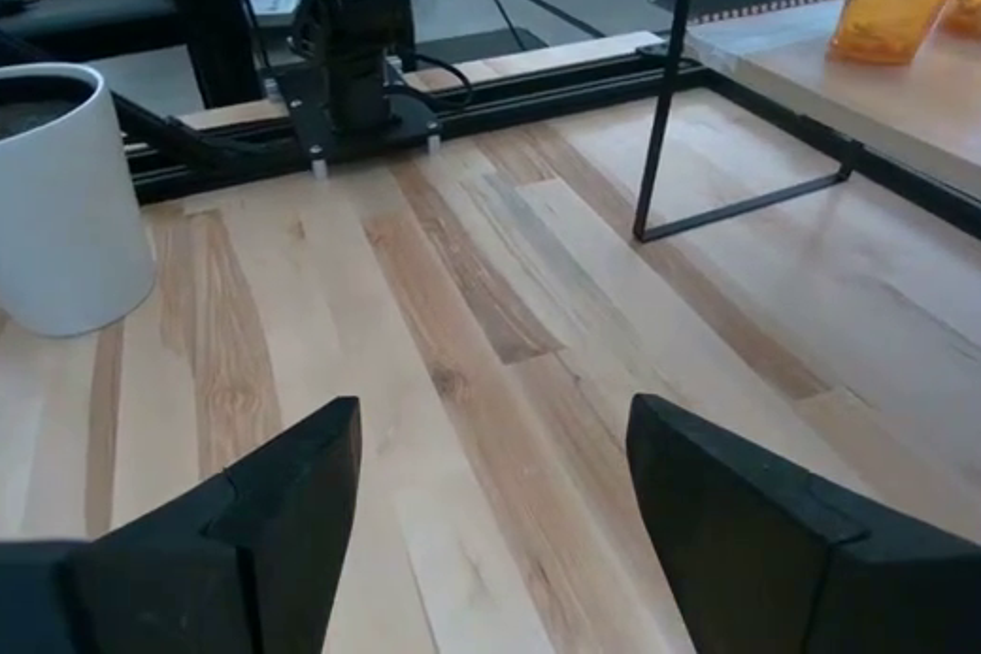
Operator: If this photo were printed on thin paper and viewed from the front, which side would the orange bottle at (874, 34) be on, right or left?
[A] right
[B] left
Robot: [A] right
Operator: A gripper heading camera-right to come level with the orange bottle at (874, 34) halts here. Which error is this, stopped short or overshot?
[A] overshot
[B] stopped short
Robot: [B] stopped short
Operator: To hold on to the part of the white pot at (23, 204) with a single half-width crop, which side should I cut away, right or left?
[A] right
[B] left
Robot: [A] right
